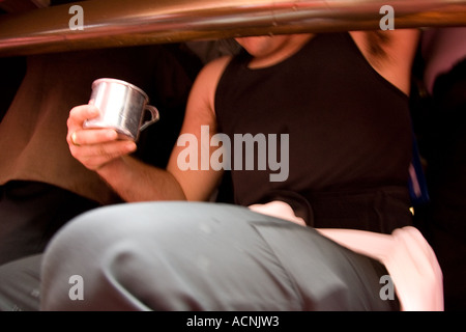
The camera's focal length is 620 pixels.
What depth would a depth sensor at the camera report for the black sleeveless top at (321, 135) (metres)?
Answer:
1.156
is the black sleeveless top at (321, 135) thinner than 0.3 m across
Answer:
Nope
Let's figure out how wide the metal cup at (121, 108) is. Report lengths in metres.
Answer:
0.081
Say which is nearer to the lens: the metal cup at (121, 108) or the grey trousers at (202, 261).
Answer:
grey trousers
